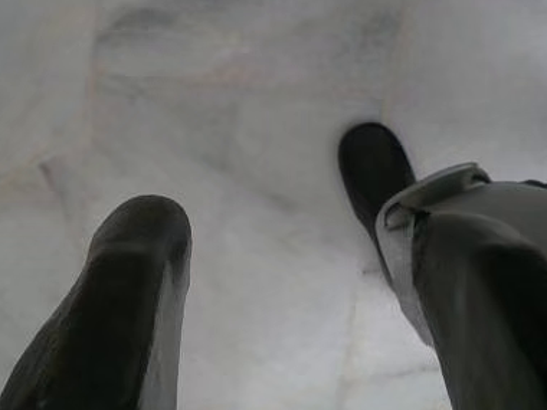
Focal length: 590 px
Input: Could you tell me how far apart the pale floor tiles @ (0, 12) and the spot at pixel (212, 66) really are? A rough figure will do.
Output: Somewhere around 25 cm.
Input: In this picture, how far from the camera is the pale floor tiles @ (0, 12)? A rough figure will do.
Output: The pale floor tiles @ (0, 12) sits about 63 cm away.
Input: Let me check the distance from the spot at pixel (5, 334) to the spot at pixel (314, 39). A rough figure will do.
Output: 50 cm or so.
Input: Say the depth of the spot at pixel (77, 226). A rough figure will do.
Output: Its depth is about 67 cm.
